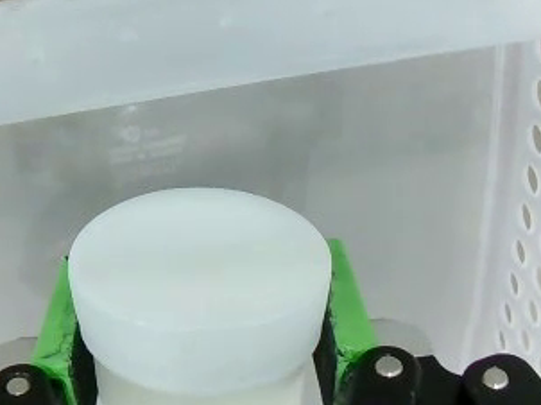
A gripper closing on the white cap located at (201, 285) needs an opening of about 4.9 cm.
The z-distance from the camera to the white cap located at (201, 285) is 11.9 cm.
